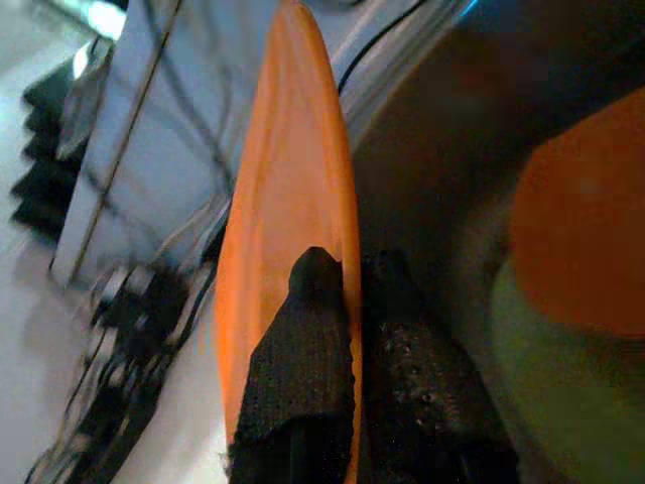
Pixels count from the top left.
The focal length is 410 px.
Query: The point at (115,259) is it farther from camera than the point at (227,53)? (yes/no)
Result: yes
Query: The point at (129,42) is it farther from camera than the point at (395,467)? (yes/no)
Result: yes
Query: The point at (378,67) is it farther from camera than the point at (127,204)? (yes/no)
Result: no
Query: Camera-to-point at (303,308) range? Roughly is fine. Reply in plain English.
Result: It's about 7 centimetres away.
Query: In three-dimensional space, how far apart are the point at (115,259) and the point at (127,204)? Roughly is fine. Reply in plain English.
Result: Close to 17 centimetres.
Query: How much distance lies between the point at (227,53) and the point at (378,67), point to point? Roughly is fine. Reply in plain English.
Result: Just about 17 centimetres.
